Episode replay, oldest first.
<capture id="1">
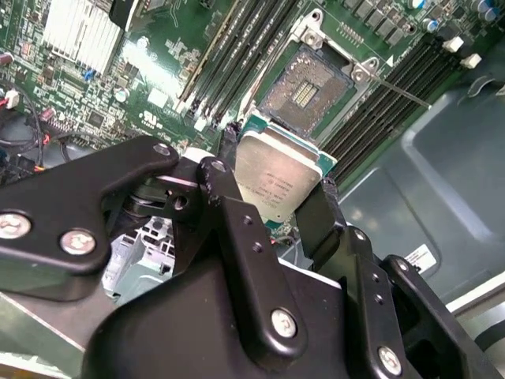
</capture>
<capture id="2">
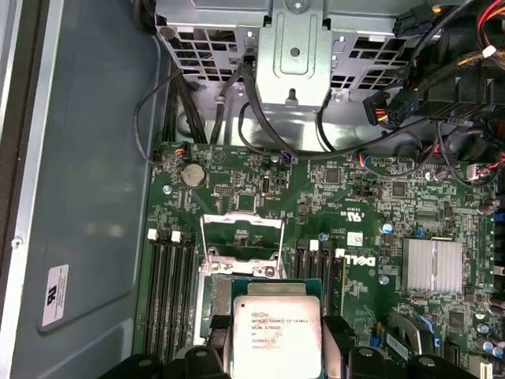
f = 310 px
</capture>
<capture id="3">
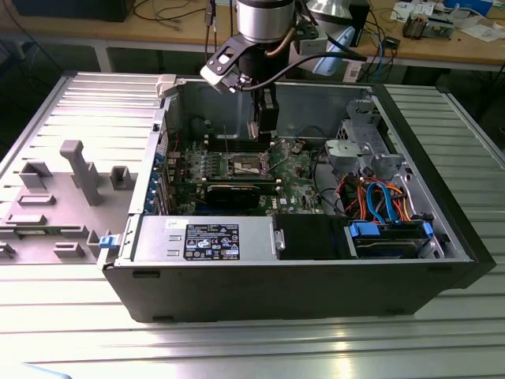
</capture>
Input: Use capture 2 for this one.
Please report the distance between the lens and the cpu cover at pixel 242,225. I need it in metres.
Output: ~0.275 meters
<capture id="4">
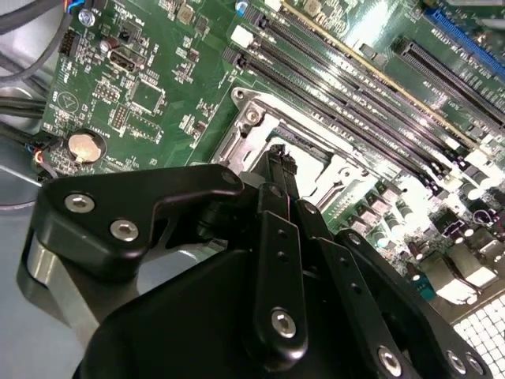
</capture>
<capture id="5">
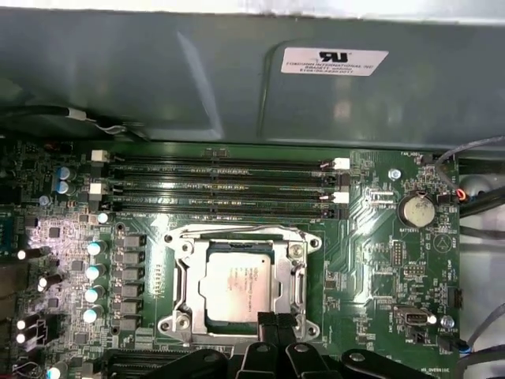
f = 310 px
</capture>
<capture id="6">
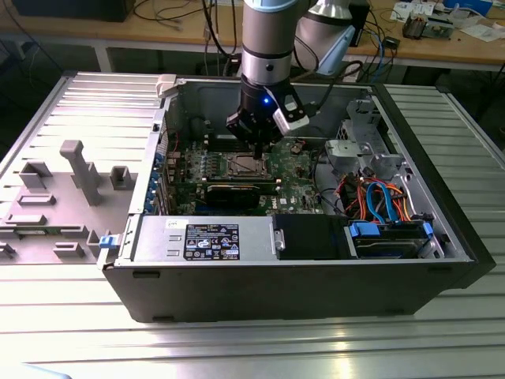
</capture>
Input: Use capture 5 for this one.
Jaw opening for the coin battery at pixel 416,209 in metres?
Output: ~0.024 meters
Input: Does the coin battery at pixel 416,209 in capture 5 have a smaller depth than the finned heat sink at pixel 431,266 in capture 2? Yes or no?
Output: Yes
